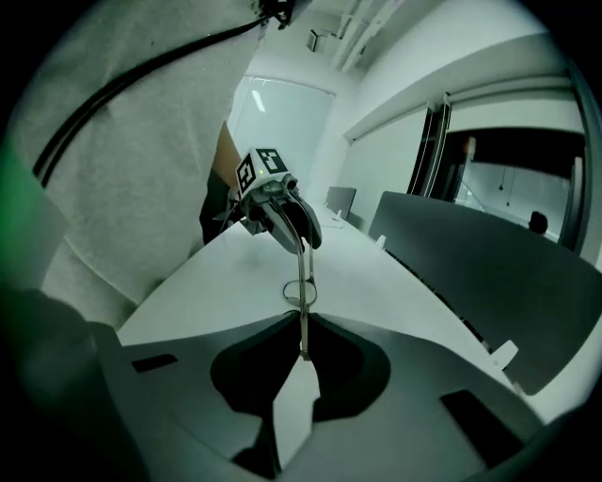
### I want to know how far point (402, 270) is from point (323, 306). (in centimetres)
About 38.4 cm apart.

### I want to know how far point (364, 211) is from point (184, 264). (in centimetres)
About 128.7 cm apart.

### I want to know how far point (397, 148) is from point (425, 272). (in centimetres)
About 98.8 cm apart.

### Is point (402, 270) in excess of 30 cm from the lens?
Yes

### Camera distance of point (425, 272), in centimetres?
Close to 35.6 cm.

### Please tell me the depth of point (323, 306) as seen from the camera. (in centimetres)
Looks like 21.4 cm.

